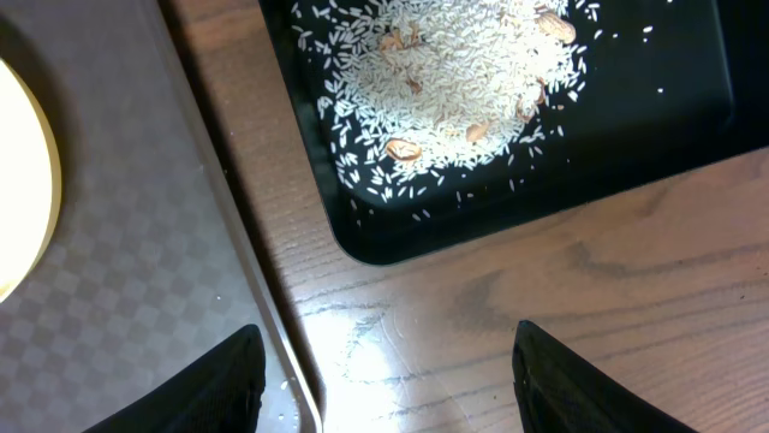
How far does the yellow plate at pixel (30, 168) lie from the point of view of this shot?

Along the camera's viewing axis, the yellow plate at pixel (30, 168) is 0.217 meters out.

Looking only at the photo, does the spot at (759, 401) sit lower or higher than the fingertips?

In the photo, the spot at (759, 401) appears lower than the fingertips.

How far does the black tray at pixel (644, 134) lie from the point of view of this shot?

Along the camera's viewing axis, the black tray at pixel (644, 134) is 0.237 meters out.

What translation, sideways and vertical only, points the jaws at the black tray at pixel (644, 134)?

The gripper is lined up with the black tray at pixel (644, 134) once it moves 0.161 meters right and 0.018 meters up.

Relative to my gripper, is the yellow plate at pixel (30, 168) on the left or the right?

For alignment with the yellow plate at pixel (30, 168), the direction of travel is left.

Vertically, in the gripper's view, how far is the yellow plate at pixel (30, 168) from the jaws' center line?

According to the wrist camera, the yellow plate at pixel (30, 168) sits relative to the claw's center line at 0.005 meters up.

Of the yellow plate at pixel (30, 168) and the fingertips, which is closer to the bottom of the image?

The fingertips are closer to the bottom edge than the yellow plate at pixel (30, 168).

